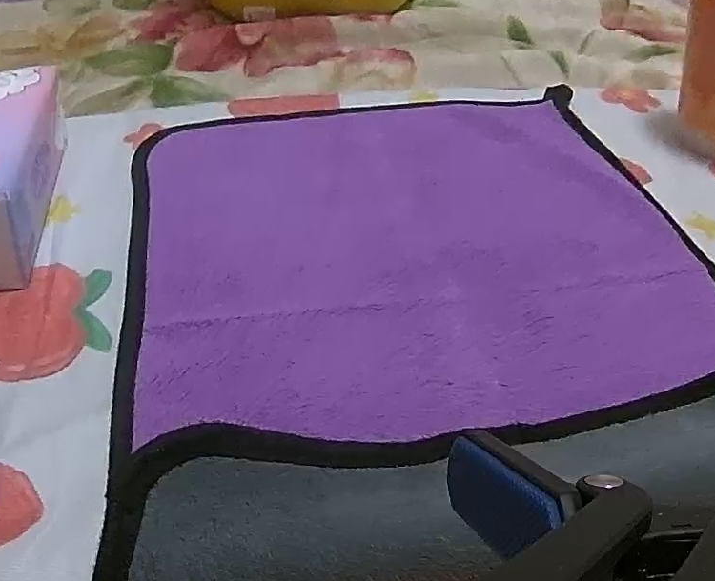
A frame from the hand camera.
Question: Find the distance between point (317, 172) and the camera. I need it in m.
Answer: The depth is 0.402 m.

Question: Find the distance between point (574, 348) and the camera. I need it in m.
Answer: The depth is 0.303 m.

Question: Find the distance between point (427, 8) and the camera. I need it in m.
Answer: The depth is 0.680 m.

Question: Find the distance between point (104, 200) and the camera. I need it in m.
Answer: The depth is 0.379 m.

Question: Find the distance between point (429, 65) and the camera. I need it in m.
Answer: The depth is 0.595 m.

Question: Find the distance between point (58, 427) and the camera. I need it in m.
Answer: The depth is 0.254 m.

